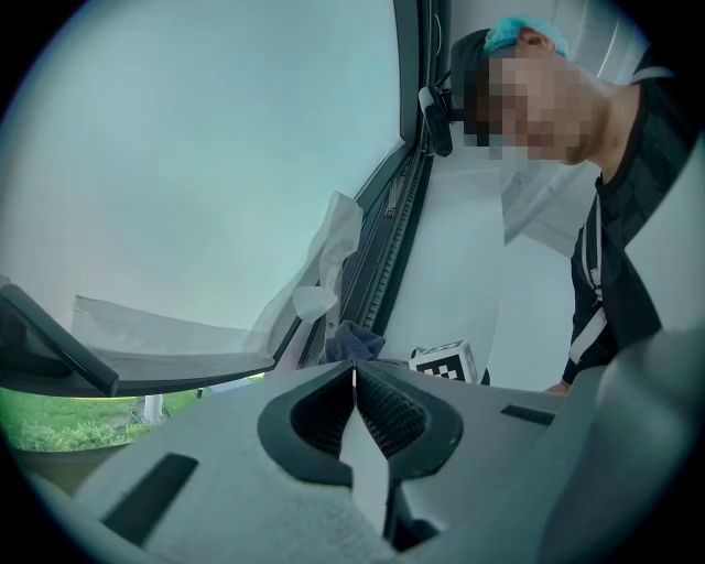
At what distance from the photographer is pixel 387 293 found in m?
0.362

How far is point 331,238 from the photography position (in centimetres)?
32.8

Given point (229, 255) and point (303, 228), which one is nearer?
point (229, 255)

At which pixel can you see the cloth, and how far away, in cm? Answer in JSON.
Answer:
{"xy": [354, 342], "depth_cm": 25.4}

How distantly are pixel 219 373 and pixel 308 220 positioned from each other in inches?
11.70

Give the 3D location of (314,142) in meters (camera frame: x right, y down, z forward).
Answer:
(-0.061, -0.220, 0.219)

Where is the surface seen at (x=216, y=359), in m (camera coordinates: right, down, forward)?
(-0.219, 0.129, 0.209)

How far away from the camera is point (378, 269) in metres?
0.348

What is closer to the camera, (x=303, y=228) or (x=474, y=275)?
(x=303, y=228)

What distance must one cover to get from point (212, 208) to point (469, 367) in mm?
339

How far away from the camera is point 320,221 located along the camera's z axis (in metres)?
0.319

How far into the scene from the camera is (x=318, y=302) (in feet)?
0.996

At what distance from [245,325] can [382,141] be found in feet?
1.871

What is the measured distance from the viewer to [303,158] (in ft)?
0.719

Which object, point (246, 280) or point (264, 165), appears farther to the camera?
point (246, 280)

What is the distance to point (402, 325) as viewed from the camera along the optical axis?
357 millimetres

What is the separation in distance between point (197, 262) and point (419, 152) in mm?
619

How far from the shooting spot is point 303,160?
0.726 feet
